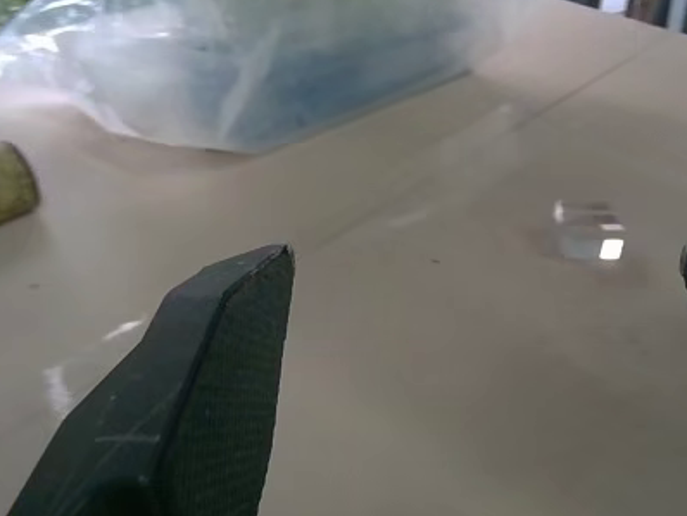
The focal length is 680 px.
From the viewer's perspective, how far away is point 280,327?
0.10 m

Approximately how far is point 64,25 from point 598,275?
1.107ft

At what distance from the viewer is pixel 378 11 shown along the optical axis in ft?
1.60

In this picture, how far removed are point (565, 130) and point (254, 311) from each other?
0.42m

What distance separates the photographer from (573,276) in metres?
0.33

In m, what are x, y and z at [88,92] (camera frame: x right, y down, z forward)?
(-0.144, -0.095, 0.401)

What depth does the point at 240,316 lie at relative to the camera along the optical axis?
7.9 centimetres

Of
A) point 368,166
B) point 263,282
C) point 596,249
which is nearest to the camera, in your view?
point 263,282

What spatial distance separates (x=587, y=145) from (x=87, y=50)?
0.32 m

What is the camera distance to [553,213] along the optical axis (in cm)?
37.4

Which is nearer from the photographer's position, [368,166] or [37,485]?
[37,485]

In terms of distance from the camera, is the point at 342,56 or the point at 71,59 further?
the point at 342,56

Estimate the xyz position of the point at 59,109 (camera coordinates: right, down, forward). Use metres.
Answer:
(-0.189, -0.100, 0.473)

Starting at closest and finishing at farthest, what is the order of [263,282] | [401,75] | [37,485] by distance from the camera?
[37,485]
[263,282]
[401,75]

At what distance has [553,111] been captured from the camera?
48.3 centimetres

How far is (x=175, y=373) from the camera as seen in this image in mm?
67

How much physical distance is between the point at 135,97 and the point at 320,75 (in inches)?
5.05

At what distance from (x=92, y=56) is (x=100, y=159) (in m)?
0.06

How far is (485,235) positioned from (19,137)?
0.968 ft

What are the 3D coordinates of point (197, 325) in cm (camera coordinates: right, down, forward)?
(-1.5, 0.7, 7.3)

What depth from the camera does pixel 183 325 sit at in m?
0.07

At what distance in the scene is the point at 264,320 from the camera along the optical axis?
8.7cm

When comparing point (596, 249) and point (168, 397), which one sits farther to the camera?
point (596, 249)
